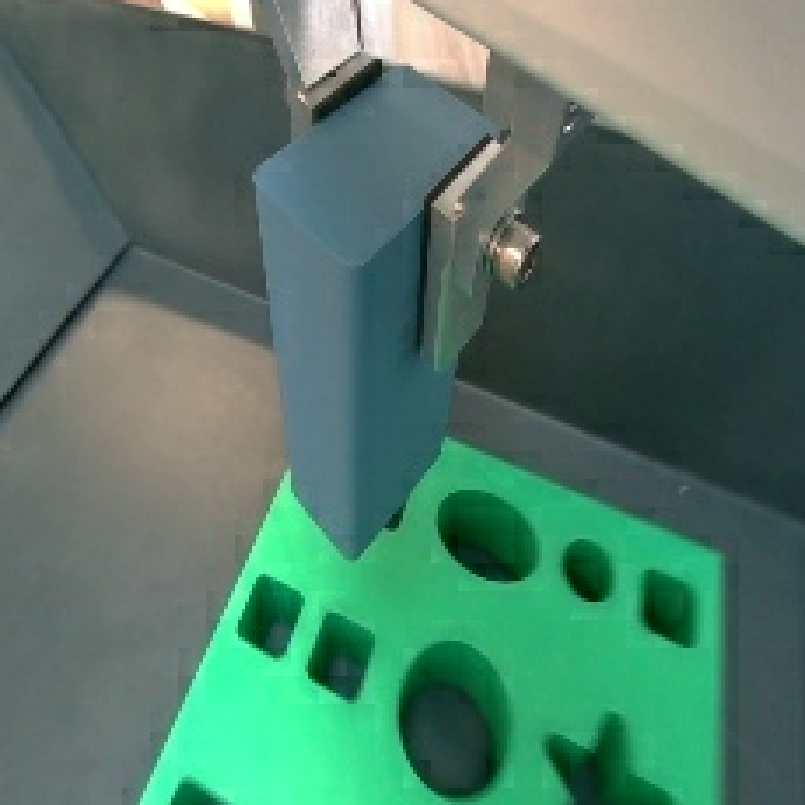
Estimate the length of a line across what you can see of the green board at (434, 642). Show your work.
Actual size ≈ 24.6 cm
Edge pixels: (211, 642), (722, 642)
Apparent size = 722 - 211 = 511 px
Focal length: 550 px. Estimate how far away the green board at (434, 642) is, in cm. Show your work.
Distance from the camera = focal length × actual size / apparent size = 550 × 24.6 / 511 = 26.5 cm
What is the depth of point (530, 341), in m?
0.364
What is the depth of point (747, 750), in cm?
28.2
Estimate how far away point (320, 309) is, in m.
0.123
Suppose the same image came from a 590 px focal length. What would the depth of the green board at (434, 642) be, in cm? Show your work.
Distance from the camera = focal length × actual size / apparent size = 590 × 24.6 / 511 = 28.4 cm
